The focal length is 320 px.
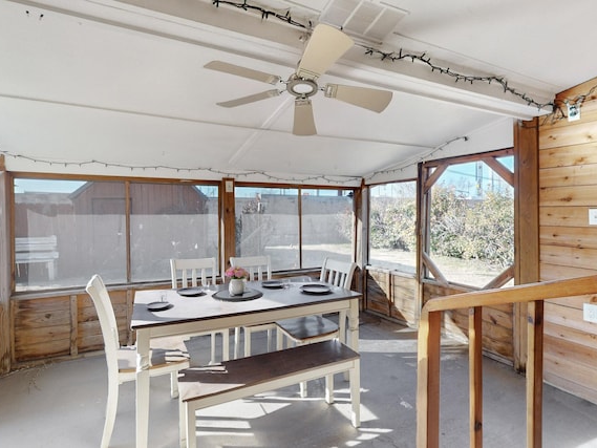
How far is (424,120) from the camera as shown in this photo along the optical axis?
10.7 feet

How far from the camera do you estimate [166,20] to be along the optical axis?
144 cm

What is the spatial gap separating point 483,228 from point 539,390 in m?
3.20

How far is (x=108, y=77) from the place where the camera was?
205cm

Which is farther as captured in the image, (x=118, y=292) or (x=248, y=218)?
(x=248, y=218)

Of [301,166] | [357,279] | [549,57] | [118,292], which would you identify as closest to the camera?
[549,57]

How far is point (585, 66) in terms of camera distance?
8.20 ft

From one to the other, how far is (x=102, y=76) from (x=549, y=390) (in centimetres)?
425

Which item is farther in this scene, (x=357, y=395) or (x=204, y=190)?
(x=204, y=190)

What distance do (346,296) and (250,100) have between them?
172 centimetres

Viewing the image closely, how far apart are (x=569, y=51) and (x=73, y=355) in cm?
502

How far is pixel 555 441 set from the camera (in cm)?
223

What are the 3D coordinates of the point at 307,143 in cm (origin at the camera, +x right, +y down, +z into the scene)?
(10, -90, 363)

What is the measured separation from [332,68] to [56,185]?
320 cm

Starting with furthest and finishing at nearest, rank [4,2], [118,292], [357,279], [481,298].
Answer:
[357,279] → [118,292] → [4,2] → [481,298]

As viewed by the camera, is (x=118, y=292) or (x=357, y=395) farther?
(x=118, y=292)

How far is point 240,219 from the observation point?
4377 mm

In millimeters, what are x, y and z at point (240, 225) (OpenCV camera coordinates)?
(-786, 13, 4374)

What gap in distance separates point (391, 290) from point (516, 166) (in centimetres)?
226

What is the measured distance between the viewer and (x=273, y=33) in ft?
5.47

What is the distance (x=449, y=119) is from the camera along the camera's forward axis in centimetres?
330

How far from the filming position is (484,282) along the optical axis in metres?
3.68

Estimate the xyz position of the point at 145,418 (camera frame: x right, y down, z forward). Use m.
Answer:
(-0.96, 1.21, 2.00)
